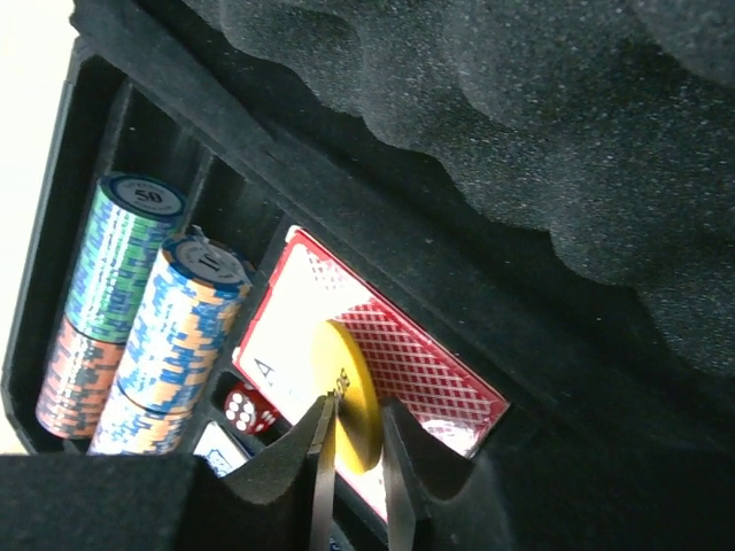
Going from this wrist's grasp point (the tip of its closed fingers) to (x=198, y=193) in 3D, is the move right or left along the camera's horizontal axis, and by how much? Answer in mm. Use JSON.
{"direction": "left", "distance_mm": 65}

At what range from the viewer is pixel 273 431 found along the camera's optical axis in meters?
0.205

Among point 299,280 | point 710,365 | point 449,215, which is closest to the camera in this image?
point 710,365

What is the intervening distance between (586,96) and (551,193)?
0.081ft

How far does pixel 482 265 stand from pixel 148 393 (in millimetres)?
159

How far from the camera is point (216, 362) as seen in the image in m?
0.209

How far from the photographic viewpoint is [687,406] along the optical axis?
9.1cm

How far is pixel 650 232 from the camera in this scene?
3.20 inches

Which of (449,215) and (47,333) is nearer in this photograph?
(449,215)

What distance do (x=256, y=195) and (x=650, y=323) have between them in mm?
145

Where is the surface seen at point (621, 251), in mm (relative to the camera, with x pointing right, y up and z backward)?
(44, 4, -85)

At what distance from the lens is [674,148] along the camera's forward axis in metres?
0.074

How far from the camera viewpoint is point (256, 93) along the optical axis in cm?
13.6

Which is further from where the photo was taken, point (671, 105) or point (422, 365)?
point (422, 365)

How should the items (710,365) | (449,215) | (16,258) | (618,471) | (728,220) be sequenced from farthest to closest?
(16,258)
(449,215)
(710,365)
(728,220)
(618,471)

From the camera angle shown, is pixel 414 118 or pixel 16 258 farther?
pixel 16 258

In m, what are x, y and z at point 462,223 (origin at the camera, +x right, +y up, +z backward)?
(0.021, 0.012, -0.112)

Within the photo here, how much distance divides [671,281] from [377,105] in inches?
2.63

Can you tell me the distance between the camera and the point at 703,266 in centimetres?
8.5

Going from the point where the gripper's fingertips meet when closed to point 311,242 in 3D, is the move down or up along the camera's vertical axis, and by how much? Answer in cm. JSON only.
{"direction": "up", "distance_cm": 4.9}

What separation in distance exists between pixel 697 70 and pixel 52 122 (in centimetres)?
34.2

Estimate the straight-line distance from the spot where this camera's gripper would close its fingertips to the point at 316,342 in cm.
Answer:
3.0

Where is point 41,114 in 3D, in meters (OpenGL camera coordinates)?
(-0.201, 0.100, -0.305)

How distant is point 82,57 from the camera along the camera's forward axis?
0.618 ft

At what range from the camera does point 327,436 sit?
0.353 ft

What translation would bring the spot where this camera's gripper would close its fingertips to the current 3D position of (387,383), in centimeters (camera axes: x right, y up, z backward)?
(0.9, 0.2, -1.7)

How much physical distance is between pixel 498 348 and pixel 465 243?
2.4 cm
